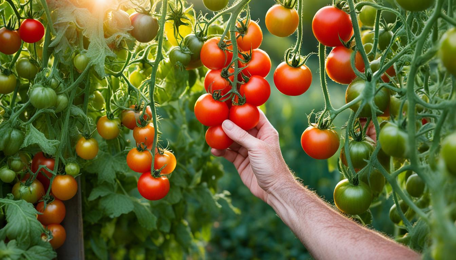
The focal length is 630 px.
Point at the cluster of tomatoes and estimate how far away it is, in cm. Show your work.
Position in the image: (224, 80)
Opposite edges: (217, 148), (249, 20)
Size in pixels = √((249 - 217)² + (148 - 20)²) = 132 px
Actual size ≈ 18.7 cm
Depth = focal length · actual size / size in pixels = 630 · 18.7 / 132 = 89.2 cm
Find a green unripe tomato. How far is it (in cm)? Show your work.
Position in the image: (42, 96)
Opposite edges: (29, 92), (56, 100)
Size in pixels = √((56 - 29)² + (100 - 92)²) = 28 px
Actual size ≈ 3.7 cm
Depth = focal length · actual size / size in pixels = 630 · 3.7 / 28 = 83.2 cm
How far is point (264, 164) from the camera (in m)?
0.983
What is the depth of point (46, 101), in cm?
83.1
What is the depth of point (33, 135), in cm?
85.1
